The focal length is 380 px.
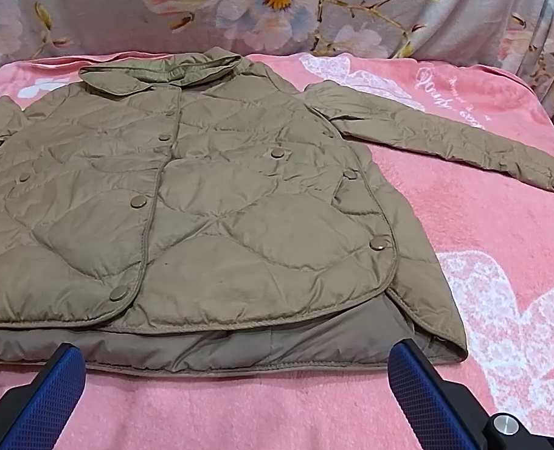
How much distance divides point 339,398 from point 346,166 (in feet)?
0.751

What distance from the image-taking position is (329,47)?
0.769 meters

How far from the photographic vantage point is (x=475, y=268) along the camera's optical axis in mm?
300

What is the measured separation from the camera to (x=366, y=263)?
26.3 centimetres

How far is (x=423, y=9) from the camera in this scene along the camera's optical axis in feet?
2.266

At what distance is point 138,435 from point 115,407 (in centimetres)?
2.3

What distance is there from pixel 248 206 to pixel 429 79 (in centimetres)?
66.2

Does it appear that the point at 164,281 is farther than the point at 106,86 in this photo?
No

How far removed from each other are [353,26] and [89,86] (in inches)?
21.67

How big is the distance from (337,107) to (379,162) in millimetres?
123

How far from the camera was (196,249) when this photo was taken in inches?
9.67

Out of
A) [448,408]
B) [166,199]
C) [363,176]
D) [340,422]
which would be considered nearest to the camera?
[448,408]

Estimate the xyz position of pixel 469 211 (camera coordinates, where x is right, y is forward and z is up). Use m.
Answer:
(0.208, 0.371, 0.017)

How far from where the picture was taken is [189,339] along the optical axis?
0.673ft

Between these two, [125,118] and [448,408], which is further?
[125,118]

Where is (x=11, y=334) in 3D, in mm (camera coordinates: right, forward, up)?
(-158, 179, -65)

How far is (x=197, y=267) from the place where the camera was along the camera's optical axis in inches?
9.17

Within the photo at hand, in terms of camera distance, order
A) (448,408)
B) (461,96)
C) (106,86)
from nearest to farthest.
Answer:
1. (448,408)
2. (106,86)
3. (461,96)

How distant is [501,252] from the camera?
1.043 ft

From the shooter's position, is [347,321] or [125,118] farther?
[125,118]

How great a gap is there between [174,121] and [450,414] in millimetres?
454

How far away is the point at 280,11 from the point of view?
675 mm

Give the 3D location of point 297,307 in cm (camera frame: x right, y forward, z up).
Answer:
(1.3, 22.2, -4.9)
